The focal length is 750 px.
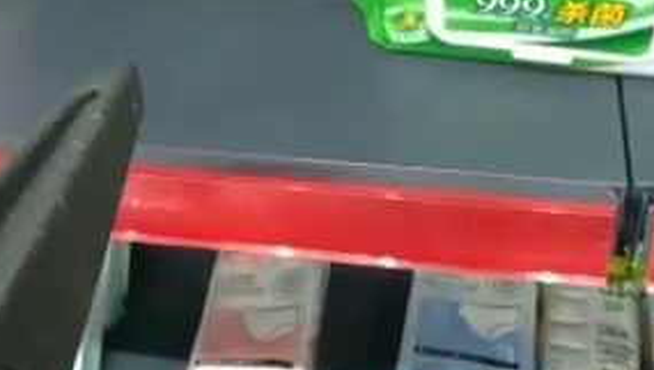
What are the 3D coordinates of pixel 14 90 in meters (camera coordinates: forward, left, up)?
(0.415, 0.169, 0.051)

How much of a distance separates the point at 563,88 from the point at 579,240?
8.2cm

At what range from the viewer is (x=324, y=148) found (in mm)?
358

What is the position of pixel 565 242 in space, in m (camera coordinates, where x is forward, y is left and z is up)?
(0.331, -0.104, -0.025)

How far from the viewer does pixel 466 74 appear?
1.261 ft

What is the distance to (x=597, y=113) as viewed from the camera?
13.96 inches

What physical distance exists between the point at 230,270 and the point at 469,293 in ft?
0.769

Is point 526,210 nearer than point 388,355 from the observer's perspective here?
Yes

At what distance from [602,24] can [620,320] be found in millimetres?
424

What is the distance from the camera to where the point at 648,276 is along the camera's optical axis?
0.327m

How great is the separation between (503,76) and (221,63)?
0.493 feet

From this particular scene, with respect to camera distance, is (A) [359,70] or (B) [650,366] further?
(B) [650,366]

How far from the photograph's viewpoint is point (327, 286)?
77.0cm

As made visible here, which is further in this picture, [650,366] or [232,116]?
[650,366]

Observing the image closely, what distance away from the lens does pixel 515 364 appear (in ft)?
2.197

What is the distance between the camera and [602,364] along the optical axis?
26.00 inches

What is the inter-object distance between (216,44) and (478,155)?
16.5 centimetres

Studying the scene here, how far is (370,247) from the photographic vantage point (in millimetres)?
357

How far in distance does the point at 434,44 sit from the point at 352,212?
0.102 m

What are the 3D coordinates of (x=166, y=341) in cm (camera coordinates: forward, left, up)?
(78.3, 16.1, -15.5)

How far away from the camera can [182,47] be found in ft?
1.388
